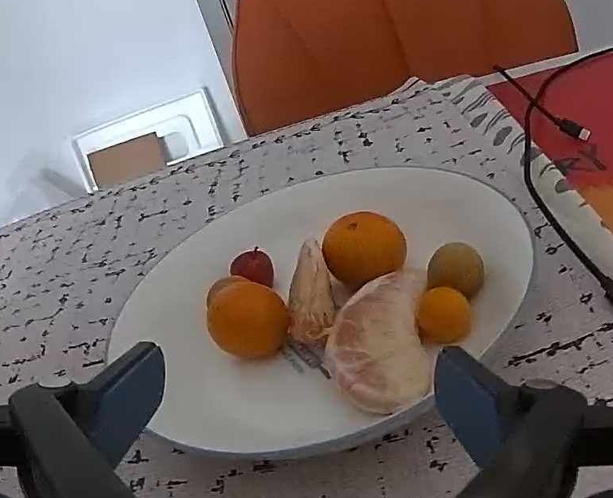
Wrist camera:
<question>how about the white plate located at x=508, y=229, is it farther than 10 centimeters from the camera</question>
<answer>yes</answer>
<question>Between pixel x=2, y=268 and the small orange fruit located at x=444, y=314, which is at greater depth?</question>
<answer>pixel x=2, y=268</answer>
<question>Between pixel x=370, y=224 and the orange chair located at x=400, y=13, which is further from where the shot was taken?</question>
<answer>the orange chair located at x=400, y=13</answer>
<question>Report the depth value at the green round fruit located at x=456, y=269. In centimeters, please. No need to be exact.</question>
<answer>around 27 centimeters</answer>
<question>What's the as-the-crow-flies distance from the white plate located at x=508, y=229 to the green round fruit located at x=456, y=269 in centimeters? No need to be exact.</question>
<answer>around 3 centimeters</answer>
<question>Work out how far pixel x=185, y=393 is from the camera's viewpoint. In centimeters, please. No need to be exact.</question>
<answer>around 27 centimeters</answer>
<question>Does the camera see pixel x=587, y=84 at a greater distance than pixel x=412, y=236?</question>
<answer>yes</answer>
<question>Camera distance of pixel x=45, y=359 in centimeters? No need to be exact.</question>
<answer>around 35 centimeters</answer>
